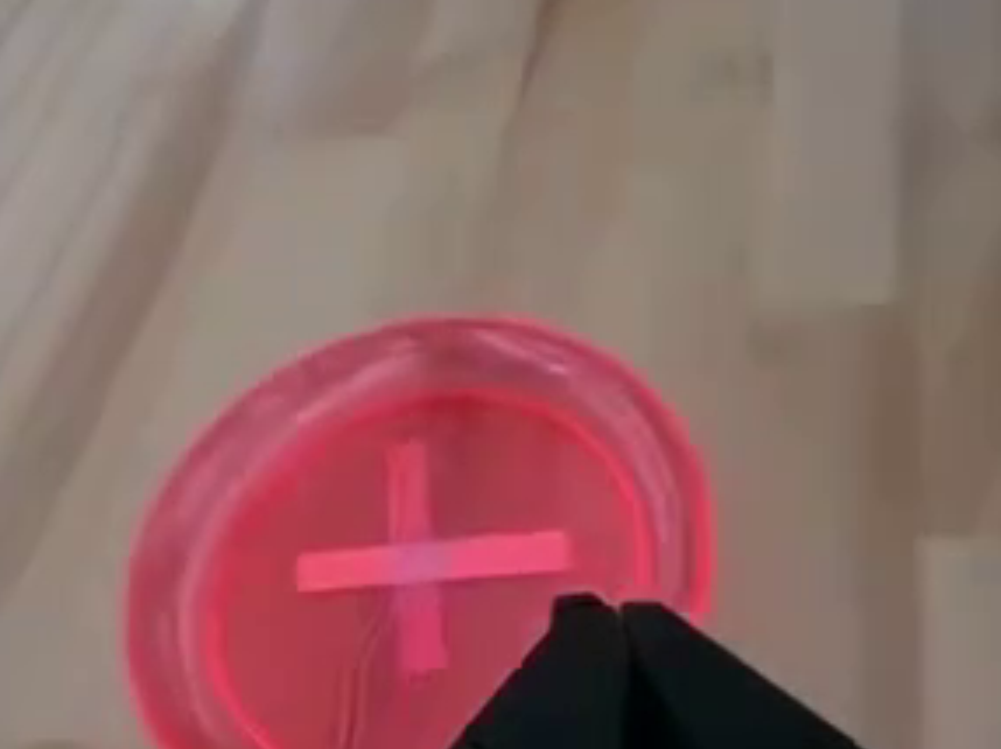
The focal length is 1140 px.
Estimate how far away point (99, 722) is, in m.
0.297
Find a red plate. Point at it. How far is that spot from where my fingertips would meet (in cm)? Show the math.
Where the fingertips would meet: pixel (635, 669), depth: about 11.0 cm
Red plate: pixel (446, 477), depth: about 32.8 cm
Ahead = object depth - fingertip depth = 32.8 - 11.0 = 21.8 cm
Right of the fingertips: about -3.4 cm
Down from the fingertips: about -1.7 cm
Straight-line distance = sqrt(ahead^2 + right^2 + down^2) = sqrt(21.8^2 + (-3.4)^2 + (-1.7)^2) = 22.1 cm
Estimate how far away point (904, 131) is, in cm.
38.5
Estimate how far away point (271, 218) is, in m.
0.406
